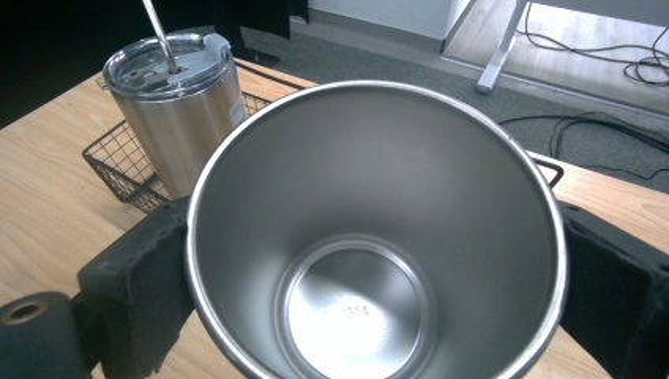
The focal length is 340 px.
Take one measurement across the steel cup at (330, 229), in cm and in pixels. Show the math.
True size ≈ 8.2 cm
Edge pixels: (188, 229), (562, 229)
Size in the image = 562 − 188 = 374 px
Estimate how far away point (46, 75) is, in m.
0.77
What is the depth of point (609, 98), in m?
1.47
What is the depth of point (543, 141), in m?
1.34
